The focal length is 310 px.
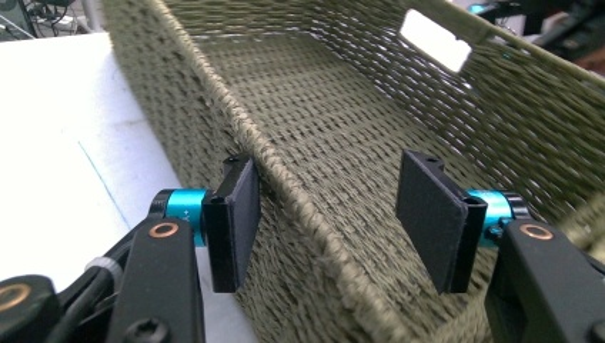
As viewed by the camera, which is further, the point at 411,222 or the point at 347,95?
the point at 347,95

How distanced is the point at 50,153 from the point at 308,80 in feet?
0.806

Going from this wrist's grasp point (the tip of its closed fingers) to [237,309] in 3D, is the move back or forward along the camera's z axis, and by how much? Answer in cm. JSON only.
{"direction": "forward", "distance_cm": 6.3}

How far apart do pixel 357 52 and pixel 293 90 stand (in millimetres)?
106

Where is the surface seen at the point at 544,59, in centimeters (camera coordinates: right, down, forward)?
(18.9, -8.6, 23.8)

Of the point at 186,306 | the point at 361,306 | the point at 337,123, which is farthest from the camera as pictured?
the point at 337,123

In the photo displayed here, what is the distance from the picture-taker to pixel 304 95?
33.0cm

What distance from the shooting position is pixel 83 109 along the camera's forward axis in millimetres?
260

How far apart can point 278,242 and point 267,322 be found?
7.0 cm

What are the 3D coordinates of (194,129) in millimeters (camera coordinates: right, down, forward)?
(-60, -23, 173)

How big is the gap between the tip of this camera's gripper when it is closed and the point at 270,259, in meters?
0.035

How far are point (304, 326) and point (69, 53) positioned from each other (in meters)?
0.360

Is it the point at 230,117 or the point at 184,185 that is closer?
the point at 230,117

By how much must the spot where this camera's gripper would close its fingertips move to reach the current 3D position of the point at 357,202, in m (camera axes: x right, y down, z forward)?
(0.033, 0.018, 0.129)

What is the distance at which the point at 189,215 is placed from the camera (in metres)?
0.081

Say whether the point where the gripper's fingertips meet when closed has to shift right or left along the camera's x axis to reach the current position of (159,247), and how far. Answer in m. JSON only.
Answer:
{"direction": "left", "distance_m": 0.040}

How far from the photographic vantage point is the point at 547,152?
0.813 ft

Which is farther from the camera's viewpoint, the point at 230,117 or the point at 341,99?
the point at 341,99

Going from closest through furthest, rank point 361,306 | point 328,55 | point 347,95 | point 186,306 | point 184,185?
point 186,306 < point 361,306 < point 184,185 < point 347,95 < point 328,55

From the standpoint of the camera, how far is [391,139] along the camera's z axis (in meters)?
0.301

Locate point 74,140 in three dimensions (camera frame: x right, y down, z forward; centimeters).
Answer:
(-17.3, -2.2, 23.5)

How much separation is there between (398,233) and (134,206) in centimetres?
18.7

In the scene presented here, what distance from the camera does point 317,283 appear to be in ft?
0.289

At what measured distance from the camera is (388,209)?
24.3 cm

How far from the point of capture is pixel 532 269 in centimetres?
5.9

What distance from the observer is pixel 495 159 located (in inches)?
11.00

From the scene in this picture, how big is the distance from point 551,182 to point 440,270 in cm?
23.2
